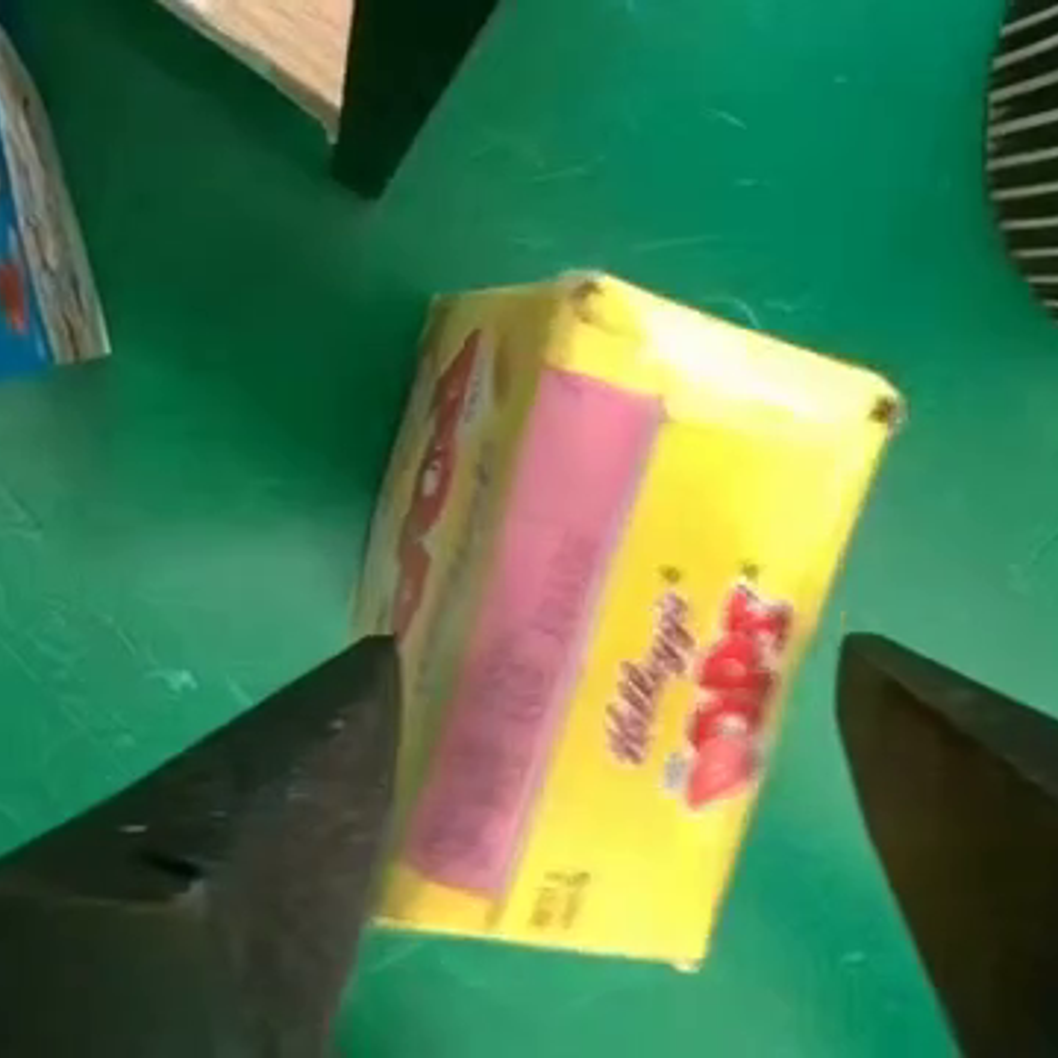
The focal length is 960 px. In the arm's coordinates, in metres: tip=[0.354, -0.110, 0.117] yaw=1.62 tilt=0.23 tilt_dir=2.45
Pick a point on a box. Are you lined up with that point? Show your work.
Box: pixel (627, 483)
Going straight down, the gripper lands at: (646, 688)
Error right in the image ≈ -0.006 m
Error up in the image ≈ 0.025 m
Image right, in the arm's axes = (cos(yaw), sin(yaw)) = (cos(1.62), sin(1.62)) = (-0.049, 0.999)
Image up, in the arm's axes = (-sin(yaw), cos(yaw)) = (-0.999, -0.049)
Move = error right × image right + error up × image up = -0.006 × (-0.049, 0.999) + 0.025 × (-0.999, -0.049) = (-0.025, -0.007) m
New position = tip + move = (0.354, -0.110) + (-0.025, -0.007) = (0.329, -0.117) m
Distance to move = √((-0.025)² + (-0.007)²) = 0.026 m
Lined up (within 0.02 m)? 0.026 ≥ 0.02, so no
